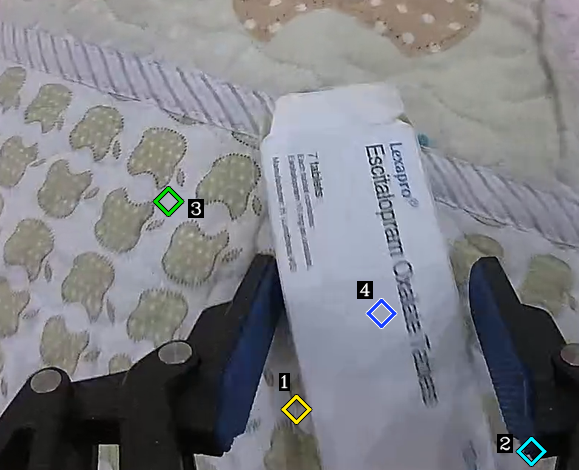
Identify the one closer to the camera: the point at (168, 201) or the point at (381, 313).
the point at (381, 313)
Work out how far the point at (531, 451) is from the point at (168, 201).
around 5 inches
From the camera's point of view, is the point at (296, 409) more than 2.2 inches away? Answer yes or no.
yes
